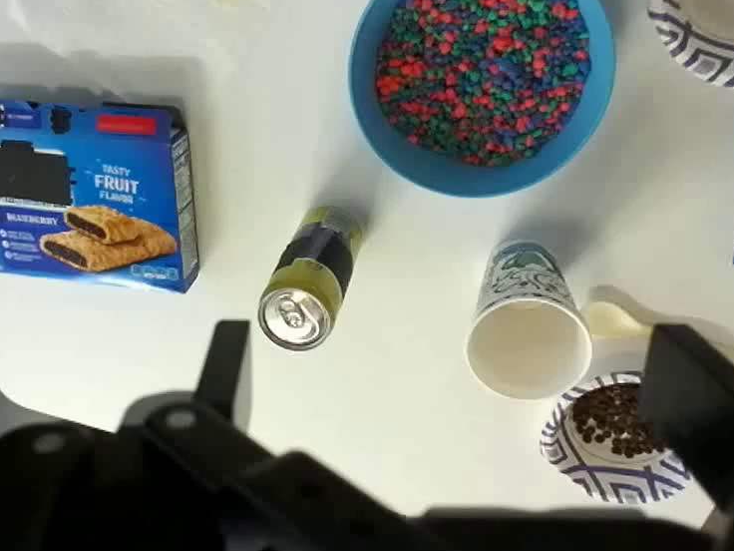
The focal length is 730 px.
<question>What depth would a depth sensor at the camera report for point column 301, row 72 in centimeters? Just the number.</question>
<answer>57.9</answer>
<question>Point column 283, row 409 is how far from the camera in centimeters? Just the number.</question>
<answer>76.1</answer>
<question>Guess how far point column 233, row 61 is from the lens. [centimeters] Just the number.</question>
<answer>58.1</answer>
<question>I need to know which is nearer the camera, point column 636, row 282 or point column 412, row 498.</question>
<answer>point column 636, row 282</answer>
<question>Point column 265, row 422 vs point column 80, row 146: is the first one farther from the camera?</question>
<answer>Yes.</answer>
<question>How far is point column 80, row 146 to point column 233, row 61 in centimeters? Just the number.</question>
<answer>14.9</answer>
